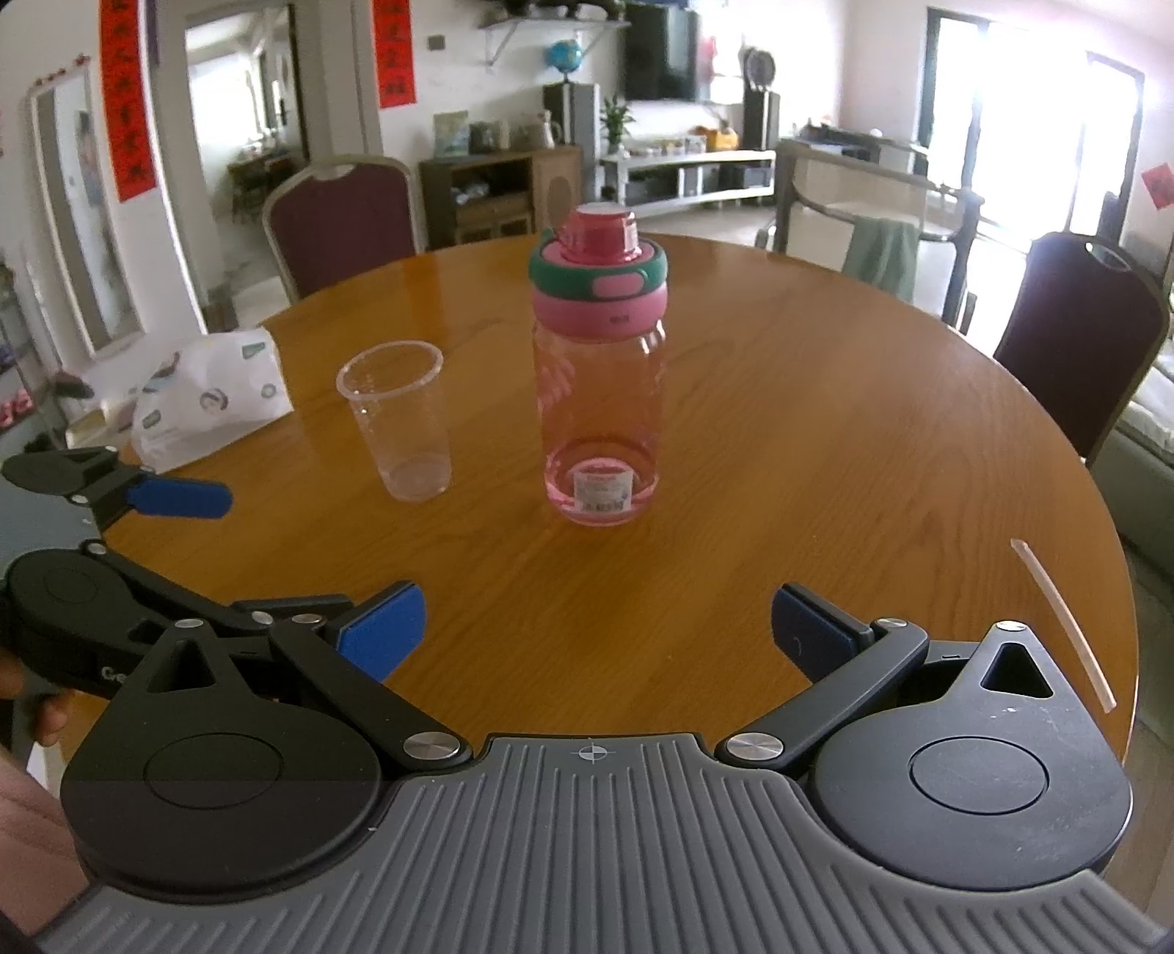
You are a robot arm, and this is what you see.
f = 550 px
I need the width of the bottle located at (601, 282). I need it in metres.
0.065 m
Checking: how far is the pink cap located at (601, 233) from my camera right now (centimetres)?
22.3 cm
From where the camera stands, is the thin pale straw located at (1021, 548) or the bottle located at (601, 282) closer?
the bottle
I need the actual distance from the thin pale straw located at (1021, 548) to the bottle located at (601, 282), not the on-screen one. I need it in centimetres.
31.6 cm
